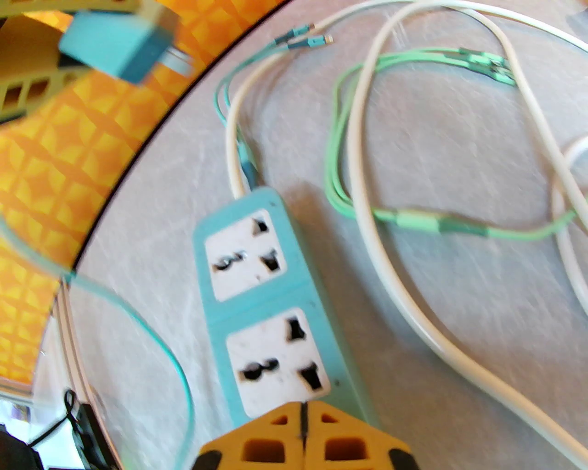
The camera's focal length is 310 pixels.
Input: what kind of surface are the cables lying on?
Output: a smooth, mottled grey surface
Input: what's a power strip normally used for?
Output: It supplies mains power to several plugged-in devices at once.
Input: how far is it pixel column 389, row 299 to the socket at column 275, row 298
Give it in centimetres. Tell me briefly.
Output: Looks like 5.3 cm.
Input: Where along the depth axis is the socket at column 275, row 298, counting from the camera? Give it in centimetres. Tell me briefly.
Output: Approximately 11.5 cm.
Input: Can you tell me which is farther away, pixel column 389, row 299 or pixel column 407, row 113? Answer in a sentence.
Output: Pixel column 407, row 113 is deeper.
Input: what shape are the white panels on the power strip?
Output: roughly square
